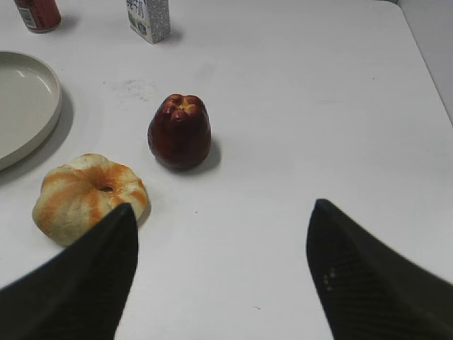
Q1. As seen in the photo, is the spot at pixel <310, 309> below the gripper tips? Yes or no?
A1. Yes

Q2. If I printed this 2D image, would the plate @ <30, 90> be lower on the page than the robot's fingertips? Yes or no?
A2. No

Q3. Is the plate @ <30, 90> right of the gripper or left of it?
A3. Left

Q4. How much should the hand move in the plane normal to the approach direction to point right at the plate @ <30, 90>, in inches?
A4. 9.5 in to the left, 1.3 in down

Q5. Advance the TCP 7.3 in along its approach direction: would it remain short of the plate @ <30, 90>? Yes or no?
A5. Yes

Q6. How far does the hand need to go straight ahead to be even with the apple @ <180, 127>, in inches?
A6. 9.0 in

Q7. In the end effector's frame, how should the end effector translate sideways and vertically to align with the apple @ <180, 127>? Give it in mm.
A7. 40 mm to the left, 42 mm down

